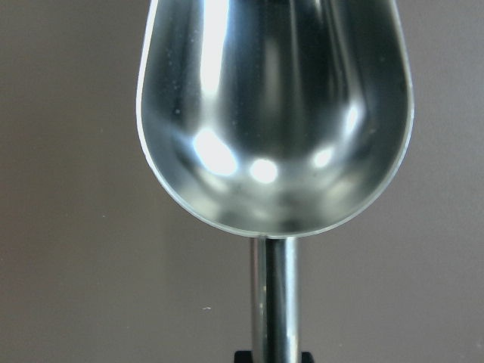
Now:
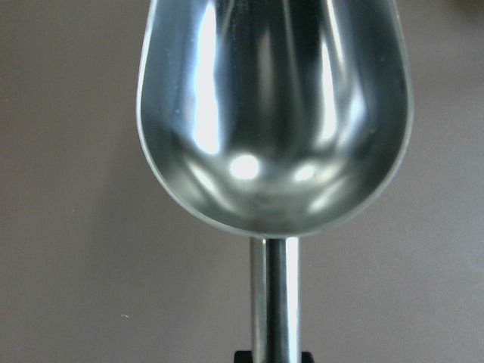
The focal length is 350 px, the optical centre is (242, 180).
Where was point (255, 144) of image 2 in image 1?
moved
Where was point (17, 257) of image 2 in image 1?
[67, 283]
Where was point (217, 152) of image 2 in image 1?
moved
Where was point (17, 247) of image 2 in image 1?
[62, 272]
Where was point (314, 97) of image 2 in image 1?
moved
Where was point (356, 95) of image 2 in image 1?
moved
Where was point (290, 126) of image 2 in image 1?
moved
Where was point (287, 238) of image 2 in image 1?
on the gripper
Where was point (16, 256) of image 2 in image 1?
[65, 283]
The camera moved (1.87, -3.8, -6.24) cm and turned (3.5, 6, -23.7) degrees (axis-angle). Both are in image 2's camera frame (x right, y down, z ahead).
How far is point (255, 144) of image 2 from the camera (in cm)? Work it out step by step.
In image 1: it moved, so can't triangulate
Depth by eye ≈ 11.6 cm
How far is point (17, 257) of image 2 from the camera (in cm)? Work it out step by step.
In image 1: (67, 283)
Lens distortion: small
With the camera's turn undone = (67, 283) rotated by (-3.5, -6, 23.7) degrees = (-18, 220)
Shift in y = 220 − 257 = -37 px
Pixels from centre = 220 − 180 = 40 px
Depth = (focal length × move down − pixels from centre × move ahead) / shift = (350 × (-3.8) − 40 × (-6.24)) / (-37) = (-1330 − (-249.6)) / (-37) = -1080.4 / (-37) = 29.2 cm
